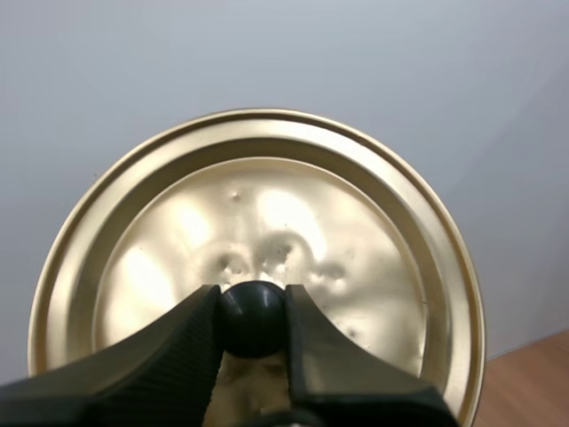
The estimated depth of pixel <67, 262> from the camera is 13.9 cm.
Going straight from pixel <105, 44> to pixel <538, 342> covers 83.5 cm.
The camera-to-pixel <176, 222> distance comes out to 15.3 cm.
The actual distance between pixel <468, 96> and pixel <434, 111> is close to 5.5 cm.
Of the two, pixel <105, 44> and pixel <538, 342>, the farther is pixel <538, 342>.
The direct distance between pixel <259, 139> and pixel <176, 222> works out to 5.2 cm.
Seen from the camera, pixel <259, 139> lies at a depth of 15.3 cm.
